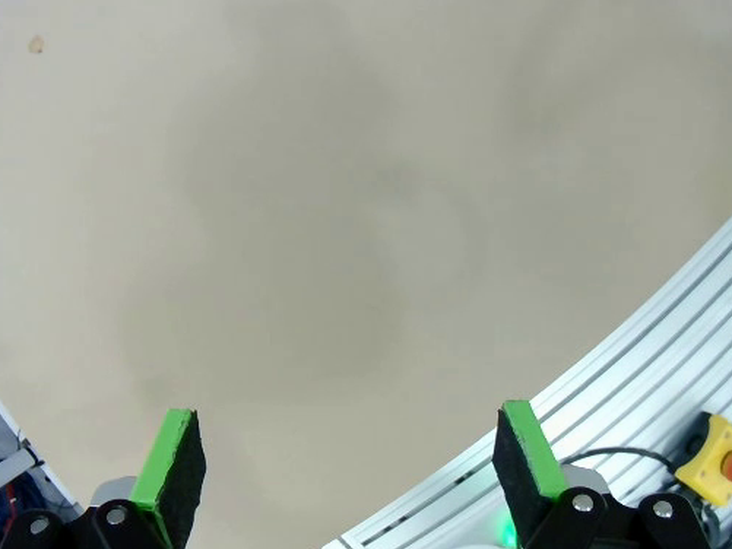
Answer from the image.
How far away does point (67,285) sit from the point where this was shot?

Roughly 15.5 inches from the viewpoint.

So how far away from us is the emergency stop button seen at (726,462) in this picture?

About 17.1 inches.

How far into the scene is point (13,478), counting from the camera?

I'd say 50.2 inches.

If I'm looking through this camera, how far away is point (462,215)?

Its depth is about 14.4 inches.

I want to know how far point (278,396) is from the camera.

Estimated at 15.3 inches.

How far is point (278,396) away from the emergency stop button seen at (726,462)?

Approximately 17.9 inches.

